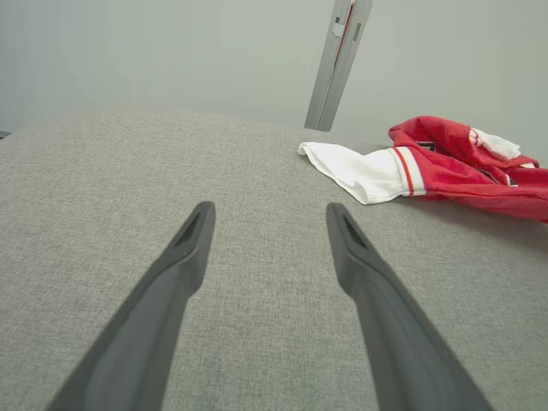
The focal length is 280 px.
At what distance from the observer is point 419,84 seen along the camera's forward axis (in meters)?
0.676

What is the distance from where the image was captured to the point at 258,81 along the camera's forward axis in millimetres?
680

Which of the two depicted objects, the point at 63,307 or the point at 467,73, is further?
the point at 467,73

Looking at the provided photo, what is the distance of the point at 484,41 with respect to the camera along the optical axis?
61.4 centimetres

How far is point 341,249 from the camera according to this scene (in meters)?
0.090

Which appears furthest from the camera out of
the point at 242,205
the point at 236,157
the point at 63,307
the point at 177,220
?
the point at 236,157

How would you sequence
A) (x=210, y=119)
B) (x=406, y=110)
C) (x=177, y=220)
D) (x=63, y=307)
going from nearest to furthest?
(x=63, y=307) < (x=177, y=220) < (x=210, y=119) < (x=406, y=110)

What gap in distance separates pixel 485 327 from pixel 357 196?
0.147 meters

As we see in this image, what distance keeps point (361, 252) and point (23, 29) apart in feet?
3.060

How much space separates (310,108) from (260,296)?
627 millimetres

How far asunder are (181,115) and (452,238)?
0.363 metres

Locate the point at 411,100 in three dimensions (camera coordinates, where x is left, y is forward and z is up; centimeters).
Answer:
(-34.7, 70.2, 26.5)

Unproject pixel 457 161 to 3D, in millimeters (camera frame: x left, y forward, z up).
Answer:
(-193, 296, 47)

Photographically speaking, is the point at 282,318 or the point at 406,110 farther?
the point at 406,110

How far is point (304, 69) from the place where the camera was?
66.2 centimetres

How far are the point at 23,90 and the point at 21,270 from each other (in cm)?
82.2

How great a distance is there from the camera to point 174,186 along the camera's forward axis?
0.836 feet

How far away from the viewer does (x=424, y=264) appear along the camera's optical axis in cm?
23.6

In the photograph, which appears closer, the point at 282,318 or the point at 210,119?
the point at 282,318

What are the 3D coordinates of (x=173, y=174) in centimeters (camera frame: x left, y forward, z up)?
(9.9, 26.8, 3.0)

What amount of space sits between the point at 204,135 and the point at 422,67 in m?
0.586

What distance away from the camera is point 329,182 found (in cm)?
30.4

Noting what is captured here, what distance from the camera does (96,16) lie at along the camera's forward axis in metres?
0.591
